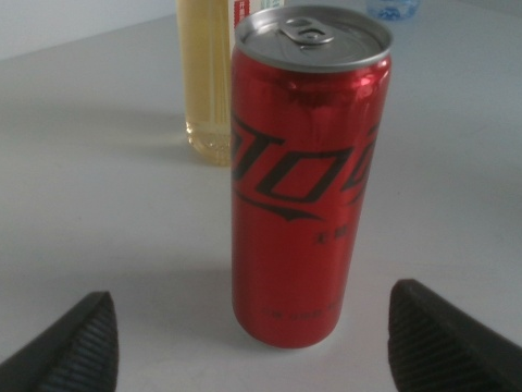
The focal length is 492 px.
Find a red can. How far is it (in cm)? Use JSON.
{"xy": [310, 175], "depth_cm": 16.9}
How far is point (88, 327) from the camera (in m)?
0.100
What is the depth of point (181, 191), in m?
0.342
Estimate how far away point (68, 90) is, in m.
0.471
